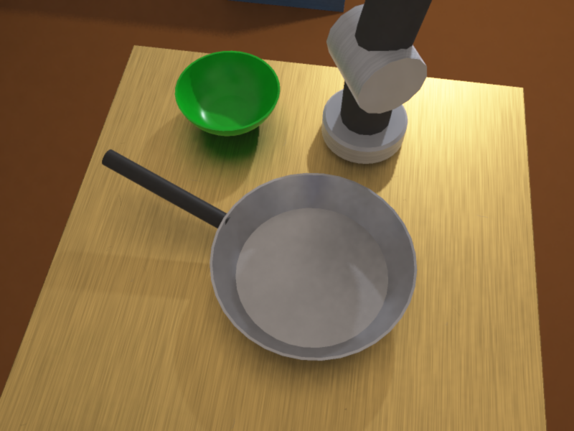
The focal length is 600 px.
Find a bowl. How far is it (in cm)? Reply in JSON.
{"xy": [227, 93], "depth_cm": 87.4}
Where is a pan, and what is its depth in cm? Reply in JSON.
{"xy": [302, 261], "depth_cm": 73.9}
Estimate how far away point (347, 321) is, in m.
0.700
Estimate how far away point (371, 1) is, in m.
0.642
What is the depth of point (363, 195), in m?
0.747
